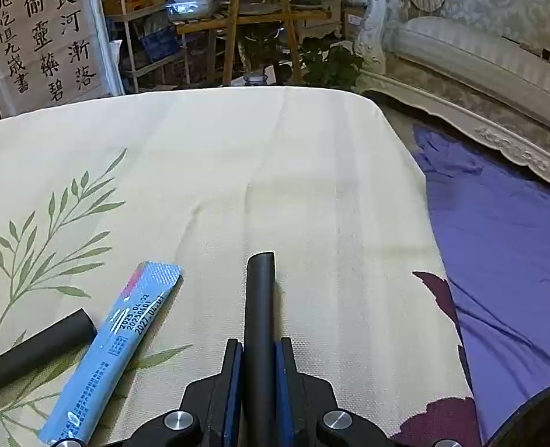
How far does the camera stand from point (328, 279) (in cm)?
14.5

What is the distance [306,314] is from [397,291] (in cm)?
3.9

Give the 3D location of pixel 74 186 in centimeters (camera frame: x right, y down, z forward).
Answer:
(-12.2, -2.5, 19.7)

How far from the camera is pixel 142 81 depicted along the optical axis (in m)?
1.325

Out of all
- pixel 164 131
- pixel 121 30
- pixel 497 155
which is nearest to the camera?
pixel 164 131

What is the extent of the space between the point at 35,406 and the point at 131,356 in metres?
0.047

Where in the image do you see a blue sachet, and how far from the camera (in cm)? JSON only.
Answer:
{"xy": [110, 354], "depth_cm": 11.0}

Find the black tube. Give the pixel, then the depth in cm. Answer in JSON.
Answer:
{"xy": [260, 354], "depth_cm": 11.3}

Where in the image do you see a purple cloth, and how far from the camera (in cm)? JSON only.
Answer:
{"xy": [522, 249], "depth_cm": 96.8}

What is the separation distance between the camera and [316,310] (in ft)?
0.440

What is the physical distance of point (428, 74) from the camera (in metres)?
1.306

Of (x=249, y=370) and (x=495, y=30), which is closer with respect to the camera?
(x=249, y=370)

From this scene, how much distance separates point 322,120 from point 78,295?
0.612 feet

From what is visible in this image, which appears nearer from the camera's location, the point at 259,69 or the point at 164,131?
the point at 164,131

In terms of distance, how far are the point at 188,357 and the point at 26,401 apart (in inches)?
2.79

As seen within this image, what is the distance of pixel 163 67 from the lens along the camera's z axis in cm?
137.6

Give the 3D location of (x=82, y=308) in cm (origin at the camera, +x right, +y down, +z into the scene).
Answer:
(-7.7, 3.3, 12.7)

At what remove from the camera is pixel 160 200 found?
18.3 cm

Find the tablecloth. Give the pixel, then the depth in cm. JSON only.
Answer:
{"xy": [259, 167], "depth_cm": 19.9}

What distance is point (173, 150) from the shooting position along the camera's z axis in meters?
0.218

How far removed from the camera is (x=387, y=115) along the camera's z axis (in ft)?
4.992
